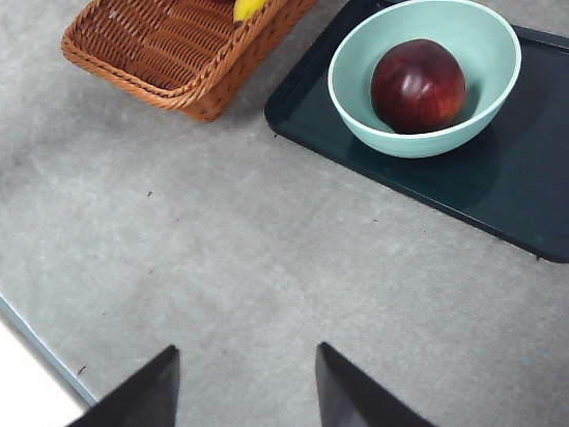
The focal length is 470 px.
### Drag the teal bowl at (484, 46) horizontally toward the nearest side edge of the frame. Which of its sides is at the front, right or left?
right

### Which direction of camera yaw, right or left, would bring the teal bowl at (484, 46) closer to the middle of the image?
right

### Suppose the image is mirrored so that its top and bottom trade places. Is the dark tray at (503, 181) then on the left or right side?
right

